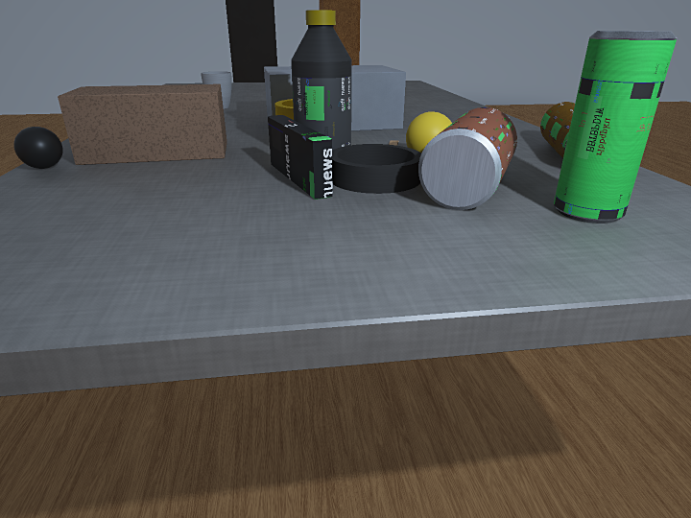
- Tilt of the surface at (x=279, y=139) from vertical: 0°
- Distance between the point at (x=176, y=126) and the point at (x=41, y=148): 132 mm
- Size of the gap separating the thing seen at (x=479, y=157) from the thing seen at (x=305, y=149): 74 mm
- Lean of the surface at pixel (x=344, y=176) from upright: 0°
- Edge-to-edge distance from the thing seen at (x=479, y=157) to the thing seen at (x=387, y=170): 13 mm
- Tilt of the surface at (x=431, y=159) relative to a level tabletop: 90°
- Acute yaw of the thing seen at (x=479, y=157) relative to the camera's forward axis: 24°
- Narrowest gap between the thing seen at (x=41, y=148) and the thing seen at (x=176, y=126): 8 mm
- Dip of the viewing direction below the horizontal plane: 27°
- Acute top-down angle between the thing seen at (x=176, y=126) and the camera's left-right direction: 11°
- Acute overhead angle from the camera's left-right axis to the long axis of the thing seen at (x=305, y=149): 64°
